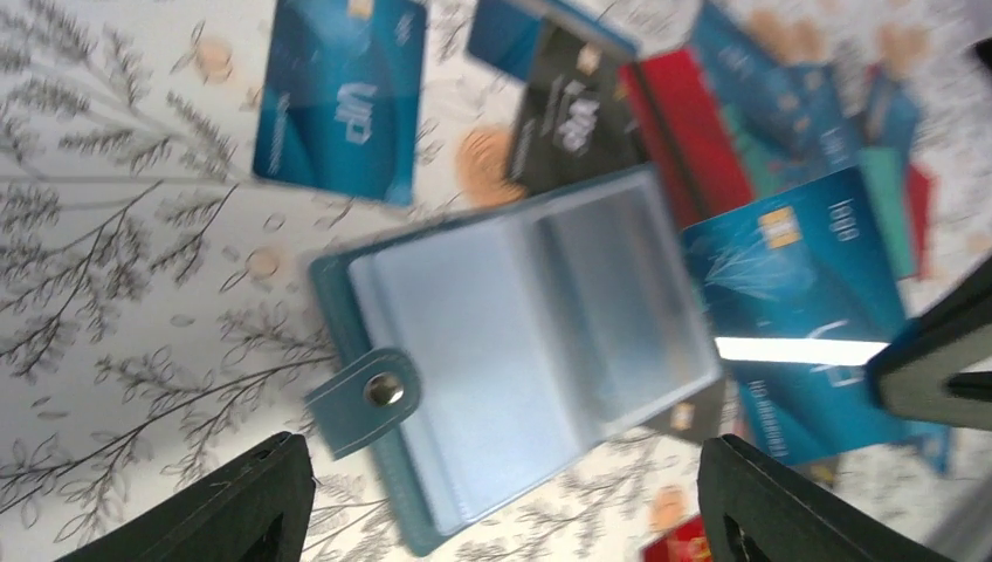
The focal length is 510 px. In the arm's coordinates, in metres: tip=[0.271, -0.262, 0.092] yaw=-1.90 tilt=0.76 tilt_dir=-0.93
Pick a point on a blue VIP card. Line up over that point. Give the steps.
Blue VIP card: pixel (336, 141)
Going straight down, the gripper lands at: (398, 424)
Offset right in the picture ≈ -0.021 m
Offset up in the picture ≈ 0.095 m
Picture right, in the arm's axes = (cos(yaw), sin(yaw)) = (cos(-1.90), sin(-1.90)) = (-0.323, -0.946)
Picture up, in the arm's axes = (-sin(yaw), cos(yaw)) = (0.946, -0.323)
Move = offset right × picture right + offset up × picture up = -0.021 × (-0.323, -0.946) + 0.095 × (0.946, -0.323) = (0.097, -0.011) m
New position = tip + move = (0.271, -0.262) + (0.097, -0.011) = (0.368, -0.273) m
Length of the move = √(0.097² + (-0.011)²) = 0.098 m
Already lined up (within 0.02 m)? 0.098 ≥ 0.02, so no
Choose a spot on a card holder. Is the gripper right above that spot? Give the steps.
Card holder: pixel (528, 301)
Going straight down, the gripper lands at: (398, 424)
Offset right in the picture ≈ 0.048 m
Offset up in the picture ≈ 0.042 m
Picture right, in the arm's axes = (cos(yaw), sin(yaw)) = (cos(-1.90), sin(-1.90)) = (-0.323, -0.946)
Picture up, in the arm's axes = (-sin(yaw), cos(yaw)) = (0.946, -0.323)
Move = offset right × picture right + offset up × picture up = 0.048 × (-0.323, -0.946) + 0.042 × (0.946, -0.323) = (0.024, -0.059) m
New position = tip + move = (0.271, -0.262) + (0.024, -0.059) = (0.295, -0.321) m
Length of the move = √(0.024² + (-0.059)²) = 0.064 m
Lined up (within 0.02 m)? 0.064 ≥ 0.02, so no
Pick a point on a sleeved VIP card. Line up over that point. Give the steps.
Sleeved VIP card: pixel (577, 143)
Going straight down, the gripper lands at: (398, 424)
Offset right in the picture ≈ 0.079 m
Offset up in the picture ≈ 0.114 m
Picture right, in the arm's axes = (cos(yaw), sin(yaw)) = (cos(-1.90), sin(-1.90)) = (-0.323, -0.946)
Picture up, in the arm's axes = (-sin(yaw), cos(yaw)) = (0.946, -0.323)
Move = offset right × picture right + offset up × picture up = 0.079 × (-0.323, -0.946) + 0.114 × (0.946, -0.323) = (0.082, -0.112) m
New position = tip + move = (0.271, -0.262) + (0.082, -0.112) = (0.353, -0.374) m
Length of the move = √(0.082² + (-0.112)²) = 0.139 m
Already lined up (within 0.02 m)? 0.139 ≥ 0.02, so no
